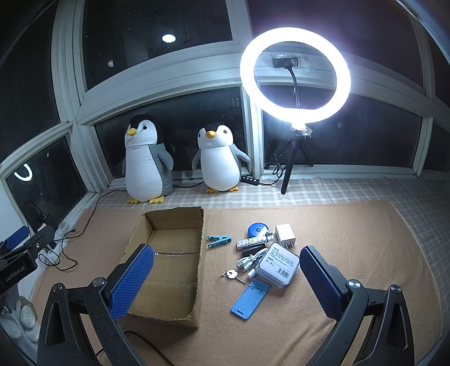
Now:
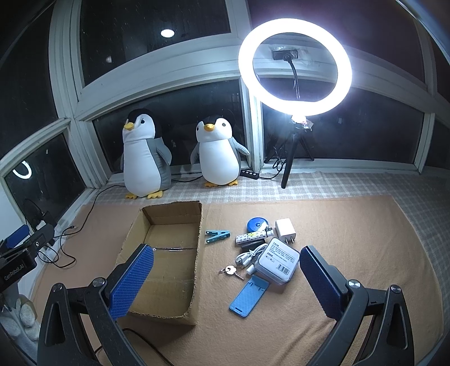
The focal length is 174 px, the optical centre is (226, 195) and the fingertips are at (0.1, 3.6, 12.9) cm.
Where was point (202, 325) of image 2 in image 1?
[204, 327]
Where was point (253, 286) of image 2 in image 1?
[254, 289]
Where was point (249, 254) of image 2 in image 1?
[249, 259]
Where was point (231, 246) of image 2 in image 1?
[232, 250]
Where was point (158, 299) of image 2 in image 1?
[161, 301]
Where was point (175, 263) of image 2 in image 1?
[177, 267]
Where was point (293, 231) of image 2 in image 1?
[293, 236]
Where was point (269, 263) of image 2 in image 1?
[270, 267]
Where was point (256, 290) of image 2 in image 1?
[257, 293]
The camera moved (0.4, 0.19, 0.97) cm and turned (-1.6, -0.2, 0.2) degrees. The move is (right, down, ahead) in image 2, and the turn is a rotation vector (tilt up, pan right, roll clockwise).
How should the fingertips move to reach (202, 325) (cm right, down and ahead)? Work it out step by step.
Match in image 1: (204, 327)
Lens distortion: too large to triangulate
Depth ≈ 23.2 cm
Right of the camera ≈ -4.0 cm
Down from the camera ≈ 21.8 cm
From the fingertips = (right, down, depth) − fingertips = (-4.0, 21.8, 23.2) − (0.1, 3.6, 12.9) = (-4.1, 18.2, 10.3) cm
Would the fingertips close on that exact spot? no
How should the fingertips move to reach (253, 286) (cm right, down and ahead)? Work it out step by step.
Match in image 1: (254, 289)
Lens distortion: too large to triangulate
Depth ≈ 27.9 cm
Right of the camera ≈ 5.0 cm
Down from the camera ≈ 16.2 cm
From the fingertips = (right, down, depth) − fingertips = (5.0, 16.2, 27.9) − (0.1, 3.6, 12.9) = (4.9, 12.6, 15.0) cm
Would the fingertips close on that exact spot? no
